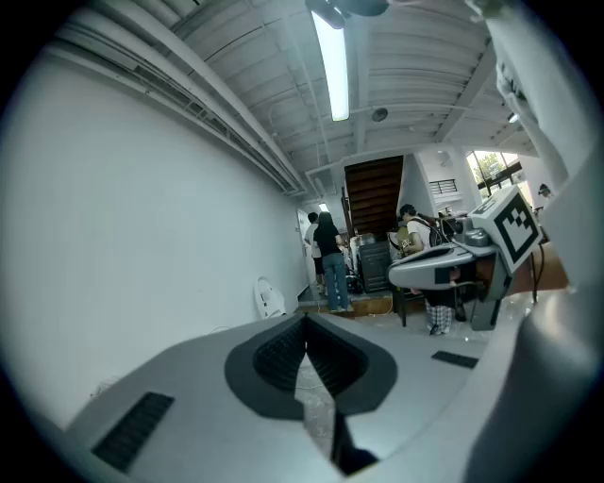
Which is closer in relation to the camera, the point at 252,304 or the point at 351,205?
the point at 252,304

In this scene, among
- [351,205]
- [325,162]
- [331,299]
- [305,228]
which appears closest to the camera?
[331,299]

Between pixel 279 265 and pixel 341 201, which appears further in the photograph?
pixel 341 201

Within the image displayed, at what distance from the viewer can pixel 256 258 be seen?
1.721 meters

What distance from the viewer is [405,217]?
1566 mm

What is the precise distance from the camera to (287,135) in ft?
6.046

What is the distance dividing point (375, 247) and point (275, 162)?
2.173 m

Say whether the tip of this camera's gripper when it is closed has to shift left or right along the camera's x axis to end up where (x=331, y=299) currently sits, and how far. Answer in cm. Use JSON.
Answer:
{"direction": "right", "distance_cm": 48.5}

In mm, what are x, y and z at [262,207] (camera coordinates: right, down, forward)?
(-591, -540, 2140)

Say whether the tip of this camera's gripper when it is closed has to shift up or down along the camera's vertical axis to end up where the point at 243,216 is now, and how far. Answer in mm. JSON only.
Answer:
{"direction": "up", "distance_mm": 358}

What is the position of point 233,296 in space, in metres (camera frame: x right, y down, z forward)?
(-0.639, 0.525, 1.233)

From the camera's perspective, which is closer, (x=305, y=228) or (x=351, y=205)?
(x=351, y=205)

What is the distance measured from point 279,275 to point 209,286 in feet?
4.134

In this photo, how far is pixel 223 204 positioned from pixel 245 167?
862 millimetres

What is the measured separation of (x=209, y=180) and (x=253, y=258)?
38.76 inches

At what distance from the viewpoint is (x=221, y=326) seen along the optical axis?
1001mm

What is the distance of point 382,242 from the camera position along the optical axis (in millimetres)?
2331

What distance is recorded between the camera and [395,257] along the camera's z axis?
242.2 centimetres

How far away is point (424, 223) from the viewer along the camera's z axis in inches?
52.28

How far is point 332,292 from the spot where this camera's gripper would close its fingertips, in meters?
2.234

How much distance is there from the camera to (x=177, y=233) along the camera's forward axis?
84.5cm

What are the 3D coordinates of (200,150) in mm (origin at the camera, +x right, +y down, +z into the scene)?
(-999, -912, 1101)

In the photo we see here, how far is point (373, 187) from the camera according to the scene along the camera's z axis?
9.398 ft

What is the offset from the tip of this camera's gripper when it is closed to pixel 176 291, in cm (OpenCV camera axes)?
(-84.1, 28.6, 64.0)

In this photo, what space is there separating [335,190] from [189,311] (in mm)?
3859

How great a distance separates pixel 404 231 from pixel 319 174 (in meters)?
2.099

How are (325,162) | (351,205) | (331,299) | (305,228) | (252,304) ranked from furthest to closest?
(305,228) → (351,205) → (325,162) → (331,299) → (252,304)
